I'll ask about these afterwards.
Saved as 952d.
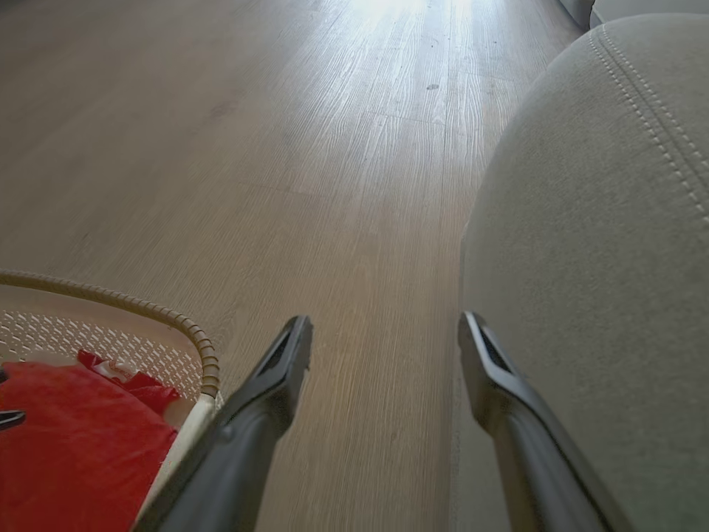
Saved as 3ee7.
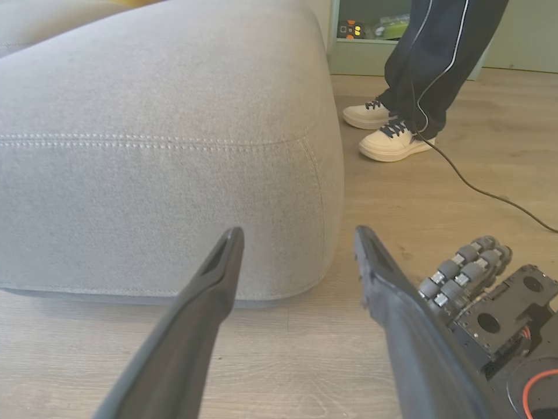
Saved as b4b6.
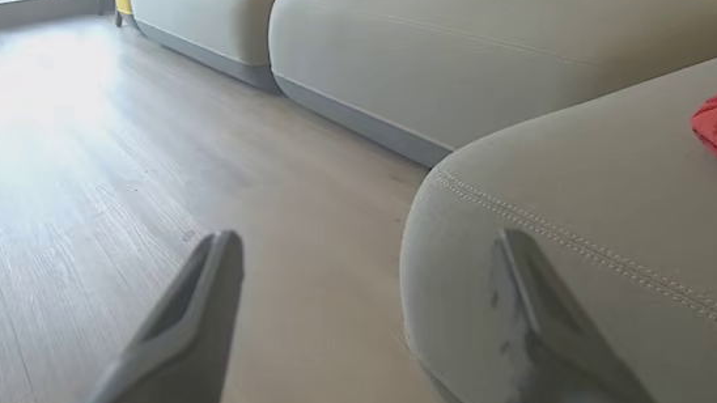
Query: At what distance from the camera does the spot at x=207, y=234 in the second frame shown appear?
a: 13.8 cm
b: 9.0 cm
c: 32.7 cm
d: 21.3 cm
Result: c
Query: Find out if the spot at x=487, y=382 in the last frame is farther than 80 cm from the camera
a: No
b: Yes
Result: a
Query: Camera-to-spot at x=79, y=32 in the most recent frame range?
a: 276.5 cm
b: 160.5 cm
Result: a
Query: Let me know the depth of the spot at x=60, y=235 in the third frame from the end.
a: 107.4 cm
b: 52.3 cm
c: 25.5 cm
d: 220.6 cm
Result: b
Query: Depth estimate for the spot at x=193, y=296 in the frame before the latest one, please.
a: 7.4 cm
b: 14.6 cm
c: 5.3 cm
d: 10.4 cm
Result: a
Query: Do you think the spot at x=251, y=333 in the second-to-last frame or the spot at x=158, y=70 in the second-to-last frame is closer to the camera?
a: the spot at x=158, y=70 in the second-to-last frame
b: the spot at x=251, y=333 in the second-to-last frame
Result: a
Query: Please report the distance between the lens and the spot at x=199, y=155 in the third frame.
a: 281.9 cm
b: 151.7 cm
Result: b
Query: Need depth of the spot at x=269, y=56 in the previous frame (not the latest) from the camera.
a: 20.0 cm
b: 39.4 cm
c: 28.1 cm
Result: b
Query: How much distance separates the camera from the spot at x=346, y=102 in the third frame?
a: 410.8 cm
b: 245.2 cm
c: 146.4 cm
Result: c
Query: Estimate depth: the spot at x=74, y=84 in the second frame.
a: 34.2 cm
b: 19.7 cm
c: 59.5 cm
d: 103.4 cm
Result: a
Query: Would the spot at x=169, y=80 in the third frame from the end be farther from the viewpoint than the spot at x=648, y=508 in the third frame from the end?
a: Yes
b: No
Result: a
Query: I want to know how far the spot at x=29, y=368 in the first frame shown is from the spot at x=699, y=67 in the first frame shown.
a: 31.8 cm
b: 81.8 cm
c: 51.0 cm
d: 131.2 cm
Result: c
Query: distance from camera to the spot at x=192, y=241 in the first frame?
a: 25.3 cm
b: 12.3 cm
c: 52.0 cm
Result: c
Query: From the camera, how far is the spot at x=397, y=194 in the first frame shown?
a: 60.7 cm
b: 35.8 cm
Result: a
